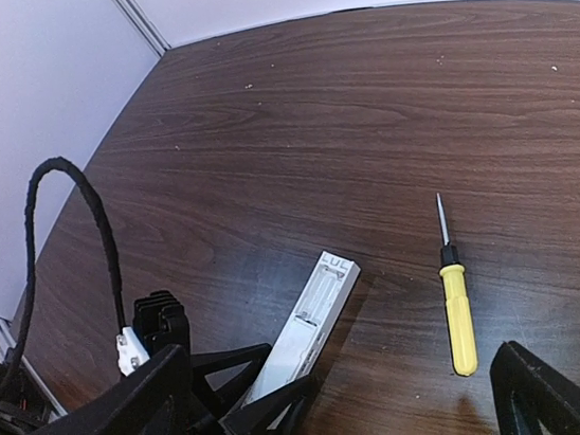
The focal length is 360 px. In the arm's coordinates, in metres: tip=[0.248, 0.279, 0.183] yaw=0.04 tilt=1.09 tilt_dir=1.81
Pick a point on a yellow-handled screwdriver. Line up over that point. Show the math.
Yellow-handled screwdriver: pixel (459, 318)
Where the gripper would land: (430, 389)
Gap right in the picture ≈ 0.028 m
Gap up in the picture ≈ 0.047 m
Picture right, in the arm's axes = (cos(yaw), sin(yaw)) = (cos(0.04), sin(0.04)) = (0.999, 0.040)
Picture up, in the arm's axes = (-sin(yaw), cos(yaw)) = (-0.040, 0.999)
Move = gap right × picture right + gap up × picture up = 0.028 × (0.999, 0.040) + 0.047 × (-0.040, 0.999) = (0.026, 0.048) m
Goal = tip + move = (0.248, 0.279) + (0.026, 0.048) = (0.274, 0.327) m
Length of the move = √(0.026² + 0.048²) = 0.055 m
Lined up before the move (within 0.02 m)? 0.055 ≥ 0.02, so no
